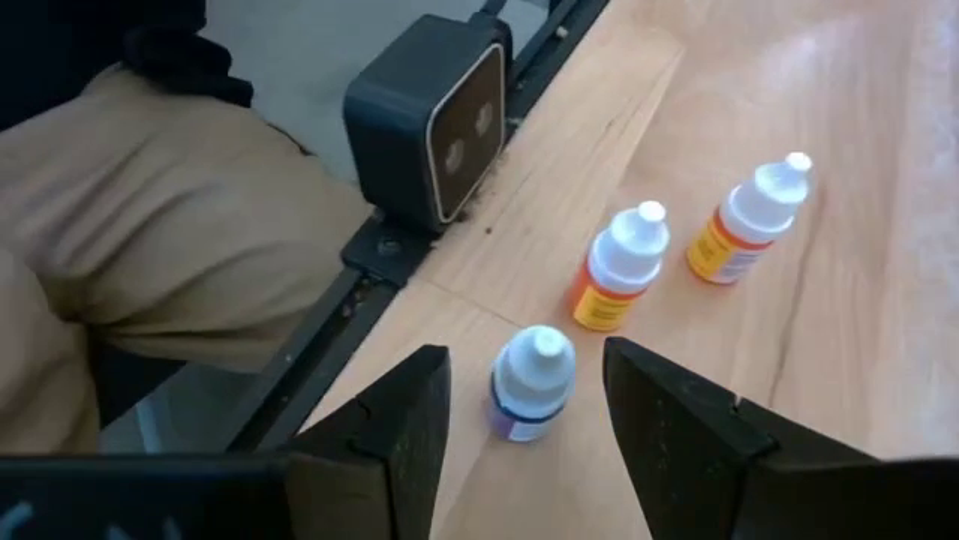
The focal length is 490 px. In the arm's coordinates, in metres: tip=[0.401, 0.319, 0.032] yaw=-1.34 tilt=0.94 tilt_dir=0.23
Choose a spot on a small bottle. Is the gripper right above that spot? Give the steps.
Small bottle: at (529, 381)
Going straight down, the gripper lands at: (528, 355)
Offset right in the image: about 0.000 m
Offset up in the image: about -0.006 m
Image right, in the arm's axes = (cos(yaw), sin(yaw)) = (cos(-1.34), sin(-1.34)) = (0.229, -0.973)
Image up, in the arm's axes = (-sin(yaw), cos(yaw)) = (0.973, 0.229)
Move = offset right * image right + offset up * image up = 0.000 * (0.229, -0.973) + (-0.006) * (0.973, 0.229) = (-0.006, -0.001) m
New position = tip + move = (0.401, 0.319) + (-0.006, -0.001) = (0.395, 0.318) m
Length of the move = sqrt((-0.006)^2 + (-0.001)^2) = 0.006 m
Lined up (within 0.02 m)? 0.006 < 0.02, so yes
